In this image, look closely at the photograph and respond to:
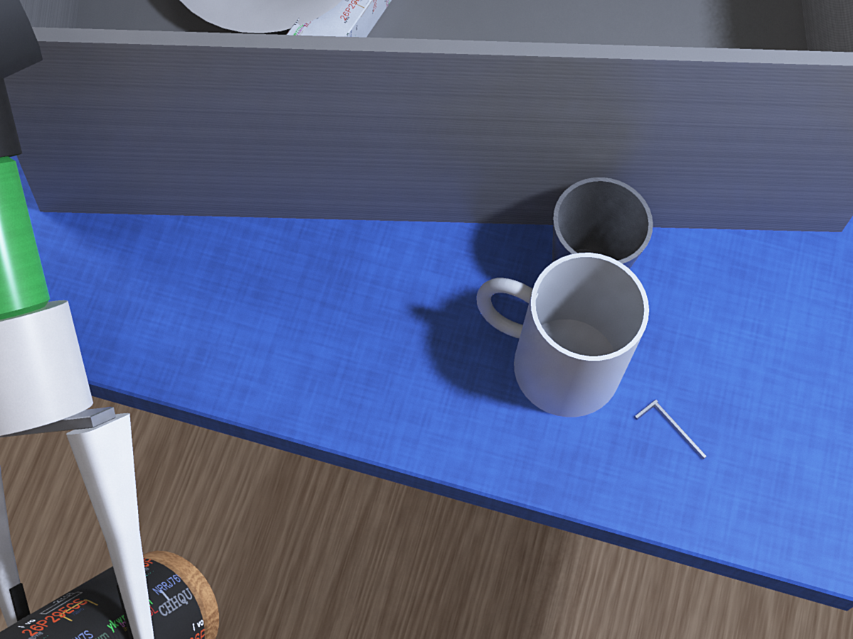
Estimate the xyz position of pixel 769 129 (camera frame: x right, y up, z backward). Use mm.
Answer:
(227, 126, -951)

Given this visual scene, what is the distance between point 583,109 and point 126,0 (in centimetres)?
41.4

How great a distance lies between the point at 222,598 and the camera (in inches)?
64.77

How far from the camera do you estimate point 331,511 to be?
1.693 metres

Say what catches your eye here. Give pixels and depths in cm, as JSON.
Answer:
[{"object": "hex key", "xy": [672, 423], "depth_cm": 101.4}, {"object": "cup", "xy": [601, 221], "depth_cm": 103.2}]

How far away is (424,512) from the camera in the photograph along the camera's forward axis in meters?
1.698

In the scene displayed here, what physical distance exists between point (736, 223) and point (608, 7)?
21.5 cm

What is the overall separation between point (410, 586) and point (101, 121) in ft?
2.833

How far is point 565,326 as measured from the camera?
3.410 ft

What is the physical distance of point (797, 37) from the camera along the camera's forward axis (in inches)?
45.40

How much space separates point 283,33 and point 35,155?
241mm

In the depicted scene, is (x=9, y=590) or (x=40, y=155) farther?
(x=40, y=155)

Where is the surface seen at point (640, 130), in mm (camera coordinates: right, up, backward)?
(142, 126, -953)

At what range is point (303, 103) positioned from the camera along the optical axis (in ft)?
3.030

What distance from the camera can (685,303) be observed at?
3.464ft

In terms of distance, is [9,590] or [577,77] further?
[577,77]

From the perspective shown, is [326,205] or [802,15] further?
[802,15]

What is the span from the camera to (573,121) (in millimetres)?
942
